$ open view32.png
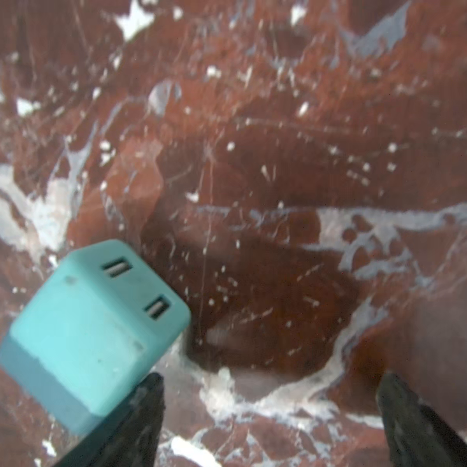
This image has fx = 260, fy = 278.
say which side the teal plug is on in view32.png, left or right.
Left.

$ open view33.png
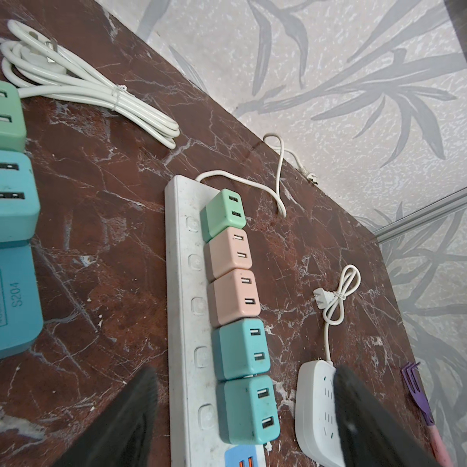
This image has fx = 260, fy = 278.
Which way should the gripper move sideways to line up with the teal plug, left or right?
Left.

